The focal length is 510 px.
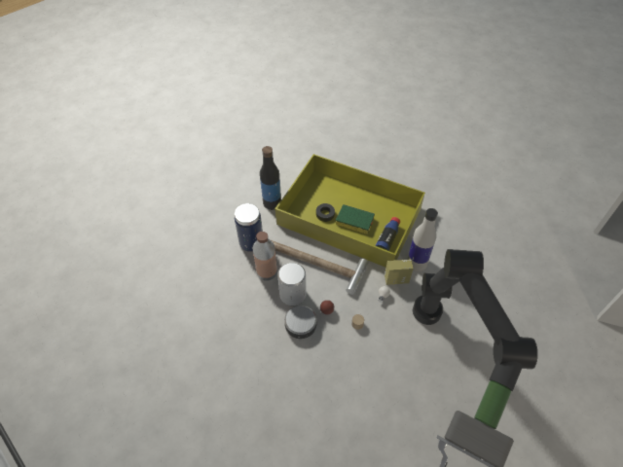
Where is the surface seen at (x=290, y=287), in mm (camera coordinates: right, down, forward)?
(-54, 140, 1323)

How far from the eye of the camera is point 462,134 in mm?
1822

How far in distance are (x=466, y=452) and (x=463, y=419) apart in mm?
58

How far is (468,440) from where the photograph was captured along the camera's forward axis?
3.047 feet

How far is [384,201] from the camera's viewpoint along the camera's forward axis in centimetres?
162.8

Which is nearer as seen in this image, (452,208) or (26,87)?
(452,208)

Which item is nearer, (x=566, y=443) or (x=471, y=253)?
(x=471, y=253)

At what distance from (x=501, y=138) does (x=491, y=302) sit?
1005 mm

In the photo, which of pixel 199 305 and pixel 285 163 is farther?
pixel 285 163

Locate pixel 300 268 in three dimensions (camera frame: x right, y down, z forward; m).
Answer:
(-0.030, 0.091, 1.348)

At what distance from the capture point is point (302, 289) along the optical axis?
1.35 meters

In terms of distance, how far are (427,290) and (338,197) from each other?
19.77 inches

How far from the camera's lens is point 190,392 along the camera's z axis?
1258 millimetres

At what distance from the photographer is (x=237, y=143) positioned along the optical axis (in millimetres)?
1795

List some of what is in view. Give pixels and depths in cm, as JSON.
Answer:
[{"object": "can", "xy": [300, 322], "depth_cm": 133.5}, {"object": "box", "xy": [398, 271], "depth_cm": 139.4}, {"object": "jar", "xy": [247, 226], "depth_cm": 141.6}, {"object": "bottle", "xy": [423, 241], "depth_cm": 136.1}]

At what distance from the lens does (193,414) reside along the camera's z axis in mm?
1226

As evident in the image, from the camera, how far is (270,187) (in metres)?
1.53

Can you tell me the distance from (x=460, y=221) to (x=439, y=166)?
0.779 ft
